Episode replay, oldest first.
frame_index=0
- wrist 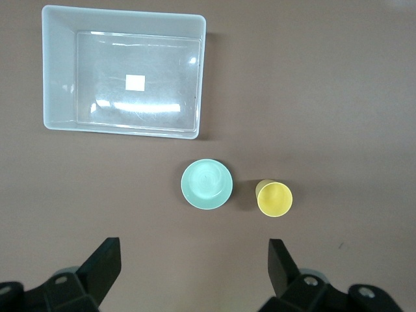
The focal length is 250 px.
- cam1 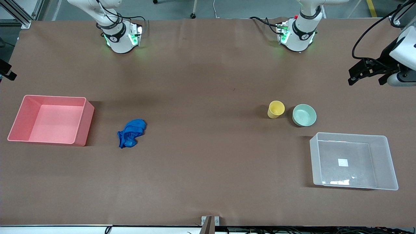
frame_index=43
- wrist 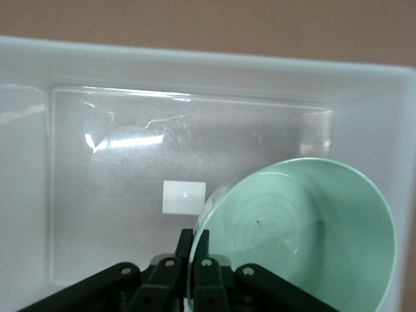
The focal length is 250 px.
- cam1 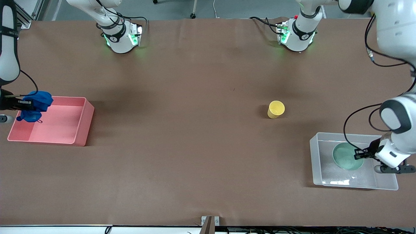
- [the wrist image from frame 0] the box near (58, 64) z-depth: 0.538 m
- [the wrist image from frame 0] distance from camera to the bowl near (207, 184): 0.620 m
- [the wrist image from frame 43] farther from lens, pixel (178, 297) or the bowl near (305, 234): the bowl near (305, 234)
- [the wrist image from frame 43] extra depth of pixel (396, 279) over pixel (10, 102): 0.075 m
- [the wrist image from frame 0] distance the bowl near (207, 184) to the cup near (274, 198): 0.164 m
